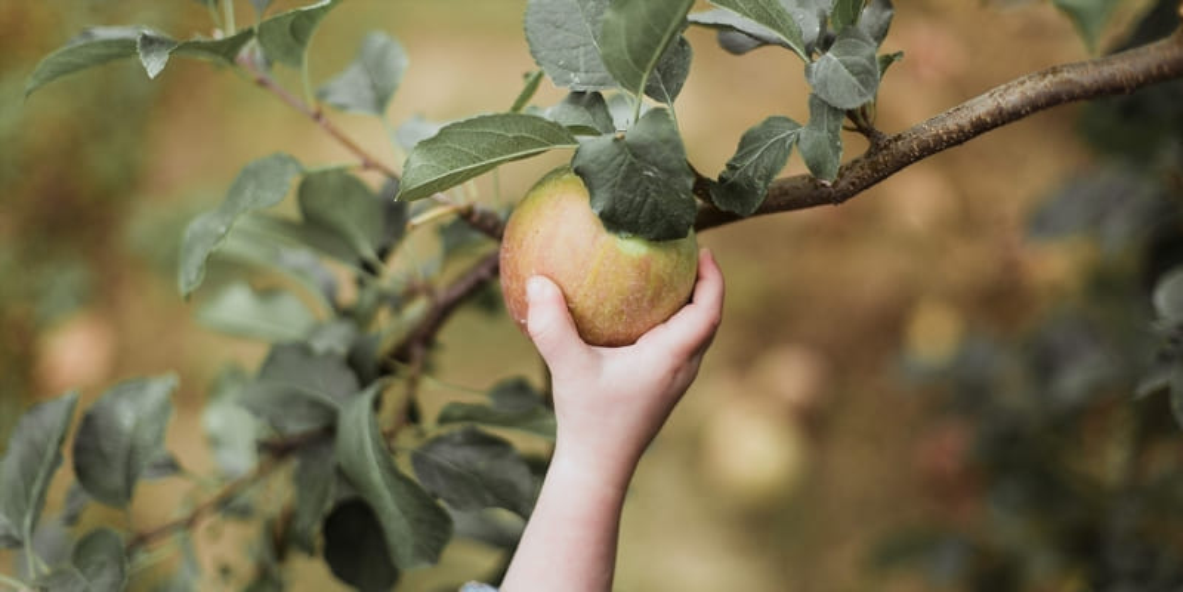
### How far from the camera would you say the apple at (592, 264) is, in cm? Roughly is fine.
45

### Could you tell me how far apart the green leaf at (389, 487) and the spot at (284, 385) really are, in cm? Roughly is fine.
10

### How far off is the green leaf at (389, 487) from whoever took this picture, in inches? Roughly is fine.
20

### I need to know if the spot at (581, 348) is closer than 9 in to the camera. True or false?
False.

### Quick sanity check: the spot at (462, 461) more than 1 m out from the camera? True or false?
False.

